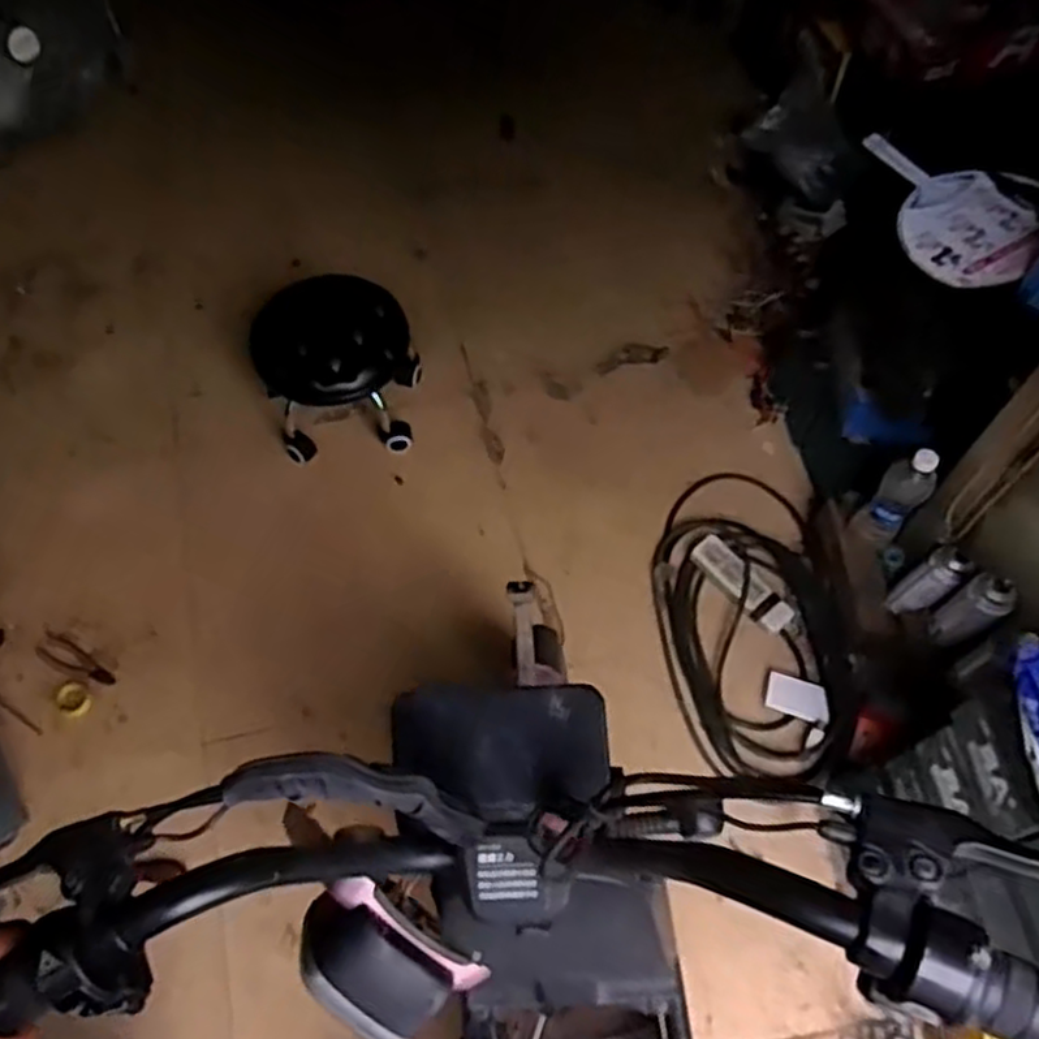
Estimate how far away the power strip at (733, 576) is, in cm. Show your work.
Edge pixels: (700, 539), (796, 631)
Physical size ≈ 22.8 cm
Size in pixels = sqrt((796 - 700)^2 + (631 - 539)^2) = 133 px
Focal length ≈ 920 px
Depth = focal length * physical size / size in pixels = 920 * 22.8 / 133 = 157.7 cm
